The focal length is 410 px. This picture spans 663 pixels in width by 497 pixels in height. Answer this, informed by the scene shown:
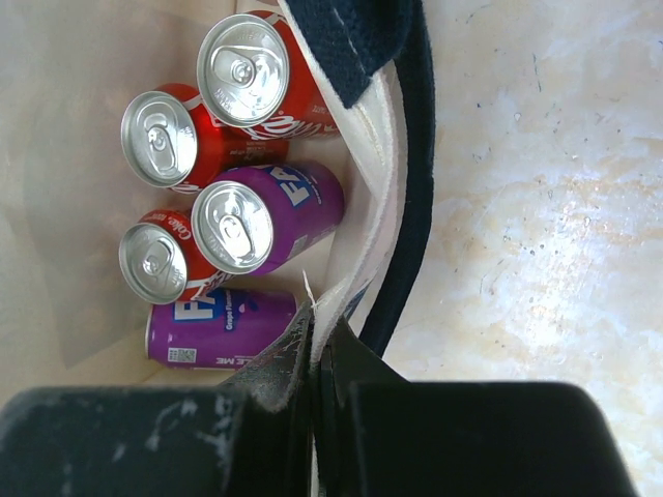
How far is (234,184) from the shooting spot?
0.730 ft

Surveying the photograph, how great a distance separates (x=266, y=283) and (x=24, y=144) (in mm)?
187

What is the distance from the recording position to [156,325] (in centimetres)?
29.1

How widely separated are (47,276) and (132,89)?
5.07 inches

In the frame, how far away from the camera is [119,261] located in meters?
0.259

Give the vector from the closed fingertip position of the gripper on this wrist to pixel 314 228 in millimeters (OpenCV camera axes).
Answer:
(-7, -35, 109)

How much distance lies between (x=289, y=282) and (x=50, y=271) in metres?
0.167

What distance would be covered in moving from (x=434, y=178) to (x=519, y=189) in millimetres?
58

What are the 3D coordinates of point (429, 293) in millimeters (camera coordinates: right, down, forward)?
(76, 32, 317)

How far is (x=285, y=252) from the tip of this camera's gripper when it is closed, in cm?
9.0

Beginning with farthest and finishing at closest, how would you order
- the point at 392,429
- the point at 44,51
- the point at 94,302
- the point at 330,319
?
the point at 94,302 > the point at 44,51 > the point at 330,319 > the point at 392,429

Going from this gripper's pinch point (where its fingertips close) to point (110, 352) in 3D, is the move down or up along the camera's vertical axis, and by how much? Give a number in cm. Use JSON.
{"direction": "down", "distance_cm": 5.1}

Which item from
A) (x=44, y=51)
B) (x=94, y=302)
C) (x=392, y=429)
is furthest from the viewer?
(x=94, y=302)

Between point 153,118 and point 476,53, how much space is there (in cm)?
20.7

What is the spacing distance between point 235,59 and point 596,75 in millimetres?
216

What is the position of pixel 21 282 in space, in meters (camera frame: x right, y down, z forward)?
(-0.176, 0.017, 0.228)

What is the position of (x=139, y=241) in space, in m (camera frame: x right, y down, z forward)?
(-0.120, -0.006, 0.253)

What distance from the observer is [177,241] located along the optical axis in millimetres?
246

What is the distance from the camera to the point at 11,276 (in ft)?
0.735

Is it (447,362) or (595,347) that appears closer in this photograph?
(595,347)

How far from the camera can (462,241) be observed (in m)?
0.299

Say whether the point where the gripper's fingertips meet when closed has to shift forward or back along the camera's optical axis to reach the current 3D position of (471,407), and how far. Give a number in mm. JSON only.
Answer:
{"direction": "back", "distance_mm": 116}

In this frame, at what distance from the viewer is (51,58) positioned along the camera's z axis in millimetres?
216

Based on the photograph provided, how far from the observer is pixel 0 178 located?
21.5 centimetres

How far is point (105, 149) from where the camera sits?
0.862ft

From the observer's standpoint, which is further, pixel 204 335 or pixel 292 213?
pixel 204 335

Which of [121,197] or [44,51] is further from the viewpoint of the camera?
[121,197]
